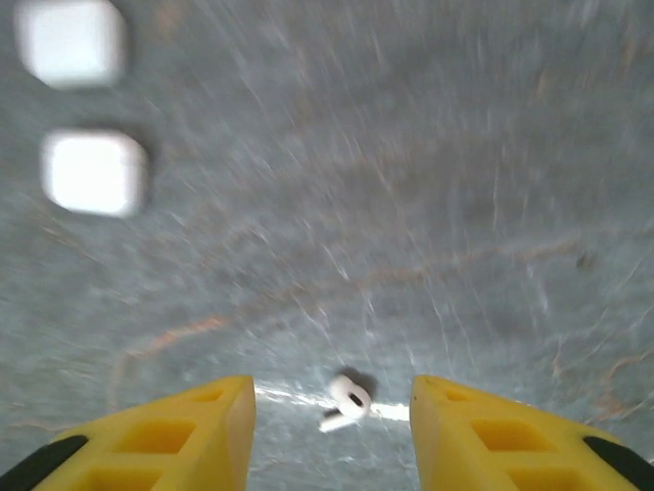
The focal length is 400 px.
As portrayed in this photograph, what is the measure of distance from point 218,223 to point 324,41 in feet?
0.349

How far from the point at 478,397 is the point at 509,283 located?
10.9 cm

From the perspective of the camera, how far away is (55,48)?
215 millimetres

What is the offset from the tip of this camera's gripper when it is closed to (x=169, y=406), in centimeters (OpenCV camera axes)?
(-3.0, -0.5, -2.0)

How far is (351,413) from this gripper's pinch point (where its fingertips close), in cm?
10.7

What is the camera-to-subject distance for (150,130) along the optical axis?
223mm

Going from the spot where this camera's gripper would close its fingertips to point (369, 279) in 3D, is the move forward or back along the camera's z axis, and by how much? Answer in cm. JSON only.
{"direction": "forward", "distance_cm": 9.9}

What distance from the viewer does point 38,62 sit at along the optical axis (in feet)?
0.726

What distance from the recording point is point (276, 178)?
20.3cm

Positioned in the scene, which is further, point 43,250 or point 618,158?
point 43,250

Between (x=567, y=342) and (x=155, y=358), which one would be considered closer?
(x=567, y=342)

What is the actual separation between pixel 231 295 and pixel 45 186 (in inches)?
5.75

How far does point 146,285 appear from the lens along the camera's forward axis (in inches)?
9.11

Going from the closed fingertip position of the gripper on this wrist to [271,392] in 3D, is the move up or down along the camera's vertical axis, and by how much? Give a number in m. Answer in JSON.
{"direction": "down", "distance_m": 0.045}

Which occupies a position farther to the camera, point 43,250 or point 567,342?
point 43,250

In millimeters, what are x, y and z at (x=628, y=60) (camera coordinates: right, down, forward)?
(117, -71, 155)

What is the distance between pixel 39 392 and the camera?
264 mm

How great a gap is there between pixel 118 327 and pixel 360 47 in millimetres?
209

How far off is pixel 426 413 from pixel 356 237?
12.0cm

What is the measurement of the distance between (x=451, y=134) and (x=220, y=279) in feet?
0.453

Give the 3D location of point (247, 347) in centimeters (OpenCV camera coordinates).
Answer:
(-4.5, 5.6, 21.4)

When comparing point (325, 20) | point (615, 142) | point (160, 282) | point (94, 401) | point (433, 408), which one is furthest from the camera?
point (94, 401)

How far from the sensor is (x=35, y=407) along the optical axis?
266 mm

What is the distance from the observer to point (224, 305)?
0.217m

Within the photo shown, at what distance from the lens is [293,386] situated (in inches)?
8.18

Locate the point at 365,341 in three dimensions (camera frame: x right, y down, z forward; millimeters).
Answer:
(17, 48, 195)

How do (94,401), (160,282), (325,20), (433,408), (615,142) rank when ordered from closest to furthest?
(433,408) < (615,142) < (325,20) < (160,282) < (94,401)
